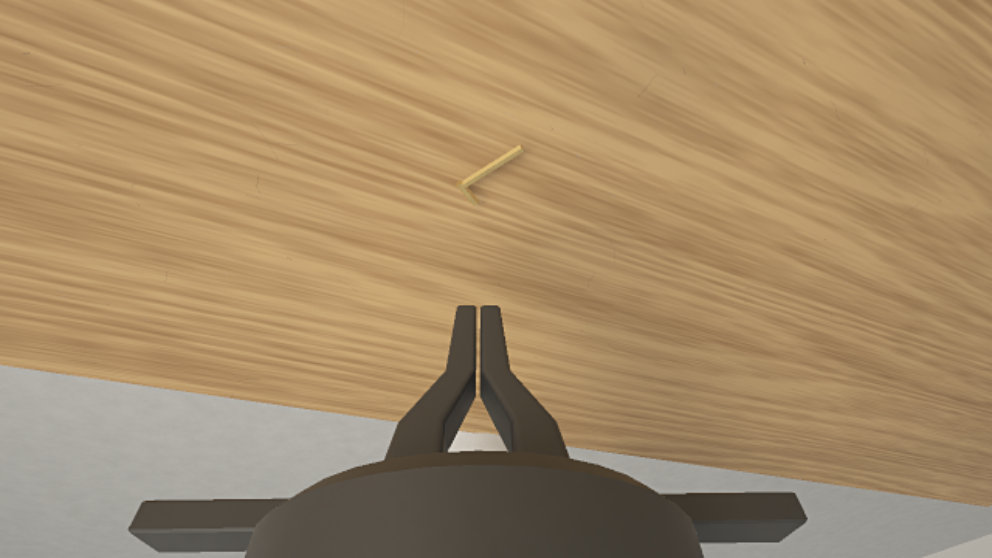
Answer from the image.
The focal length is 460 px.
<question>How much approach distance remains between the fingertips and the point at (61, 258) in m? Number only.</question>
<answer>0.089</answer>
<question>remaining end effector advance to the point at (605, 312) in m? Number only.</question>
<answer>0.105</answer>
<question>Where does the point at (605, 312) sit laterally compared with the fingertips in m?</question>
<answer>right by 0.077</answer>
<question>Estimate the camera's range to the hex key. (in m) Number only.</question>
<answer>0.211</answer>
